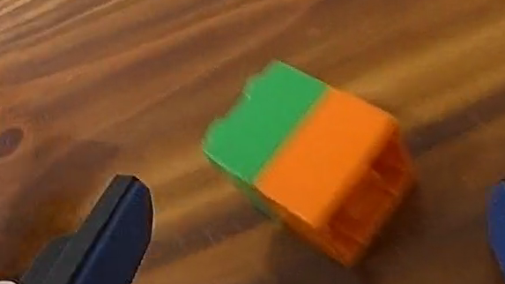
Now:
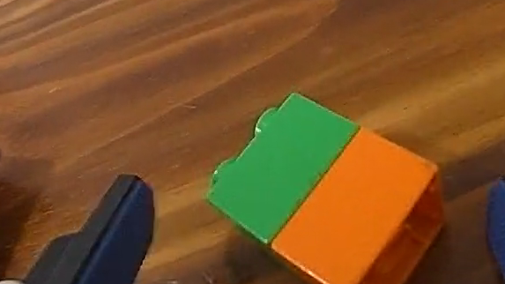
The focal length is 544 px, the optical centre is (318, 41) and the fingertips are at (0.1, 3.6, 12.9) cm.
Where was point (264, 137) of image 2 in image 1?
[251, 99]
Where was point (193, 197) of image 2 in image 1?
[193, 161]
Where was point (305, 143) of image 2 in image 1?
[285, 102]
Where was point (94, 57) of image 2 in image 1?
[106, 47]
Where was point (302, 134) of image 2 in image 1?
[283, 95]
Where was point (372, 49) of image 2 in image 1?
[355, 29]
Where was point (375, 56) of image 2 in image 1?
[358, 35]
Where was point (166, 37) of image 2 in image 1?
[170, 27]
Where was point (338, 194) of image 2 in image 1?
[311, 143]
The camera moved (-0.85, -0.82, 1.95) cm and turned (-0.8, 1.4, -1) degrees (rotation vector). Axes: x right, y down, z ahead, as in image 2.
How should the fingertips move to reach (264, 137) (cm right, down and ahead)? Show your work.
Same point in image 1: (251, 99)
Lens distortion: small
Corrected for the turn = (251, 99) rotated by (0.8, -1.4, 1) degrees = (237, 90)
Shift in y = 90 - 137 = -47 px
Pixels from centre = 90 - 41 = 49 px
Depth = (focal length * move down - pixels from centre * move ahead) / shift = (544 * (-0.82) - 49 * 1.95) / (-47) = (-446.08 - 95.55) / (-47) = -541.63 / (-47) = 11.5 cm
Right of the camera = (x - centre x) * depth / focal length = (264 - 318) * 11.5 / 544 = -1.1 cm
Down from the camera = (y - centre y) * depth / focal length = (137 - 41) * 11.5 / 544 = 2.0 cm
From the fingertips = (right, down, depth) - fingertips = (-1.1, 2.0, 11.5) - (0.1, 3.6, 12.9) = (-1.2, -1.6, -1.4) cm
Is that point where the fingertips would close? no
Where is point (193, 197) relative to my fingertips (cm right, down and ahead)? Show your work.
Same point in image 1: (193, 161)
Lens distortion: small
Corrected for the turn = (193, 161) rotated by (0.8, -1.4, 1) degrees = (177, 151)
Shift in y = 151 - 197 = -46 px
Pixels from centre = 151 - 41 = 110 px
Depth = (focal length * move down - pixels from centre * move ahead) / shift = (544 * (-0.82) - 110 * 1.95) / (-46) = (-446.08 - 214.5) / (-46) = -660.58 / (-46) = 14.4 cm
Right of the camera: about -3.5 cm
Down from the camera: about 4.3 cm
From the fingertips = (right, down, depth) - fingertips = (-3.5, 4.3, 14.4) - (0.1, 3.6, 12.9) = (-3.6, 0.7, 1.5) cm
Is that point where the fingertips would close? maybe
